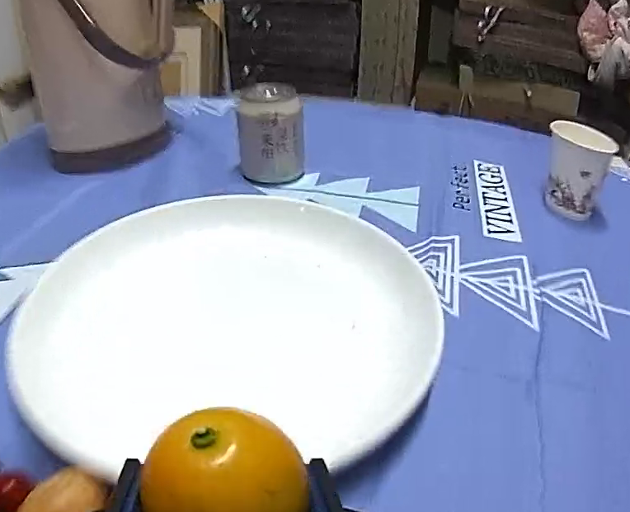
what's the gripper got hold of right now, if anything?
an orange fruit

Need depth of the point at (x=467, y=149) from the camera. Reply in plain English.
I'd say 60.2 cm.

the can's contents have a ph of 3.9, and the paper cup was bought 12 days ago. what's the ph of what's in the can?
3.9

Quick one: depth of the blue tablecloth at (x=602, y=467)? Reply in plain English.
Approximately 23.7 cm.

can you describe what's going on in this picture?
a round white plate sits empty on a table covered with a blue cloth that has white and pale blue triangle patterns and some lettering. a can, a paper cup and a large pinkish container stand further back, with dark furniture behind them. at the bottom edge there's an orange fruit between the gripper's dark fingers, with part of a red item and a tan item off to the left.

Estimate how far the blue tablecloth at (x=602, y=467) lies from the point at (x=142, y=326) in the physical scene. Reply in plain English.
Close to 30.0 cm.

